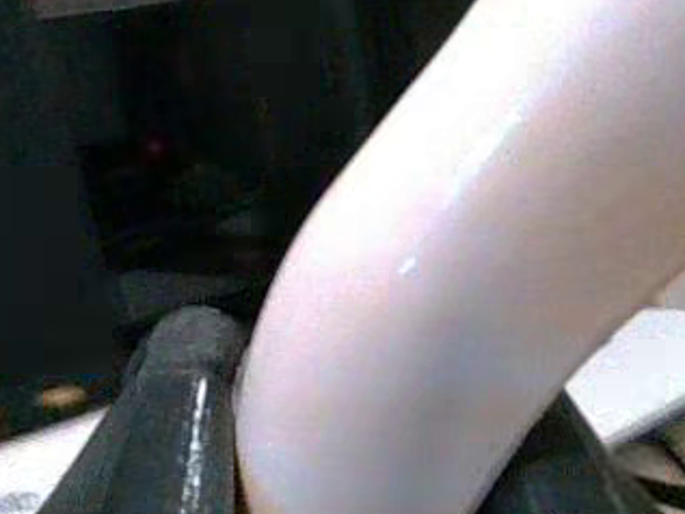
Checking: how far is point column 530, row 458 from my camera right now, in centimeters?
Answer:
~6.6 cm
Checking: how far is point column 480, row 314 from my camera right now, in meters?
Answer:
~0.062 m
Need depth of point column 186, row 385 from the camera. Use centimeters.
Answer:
~6.8 cm
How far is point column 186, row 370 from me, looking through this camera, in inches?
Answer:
~2.7 in
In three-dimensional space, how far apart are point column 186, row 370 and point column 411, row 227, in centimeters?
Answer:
~2.2 cm
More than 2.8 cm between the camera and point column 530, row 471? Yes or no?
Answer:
yes
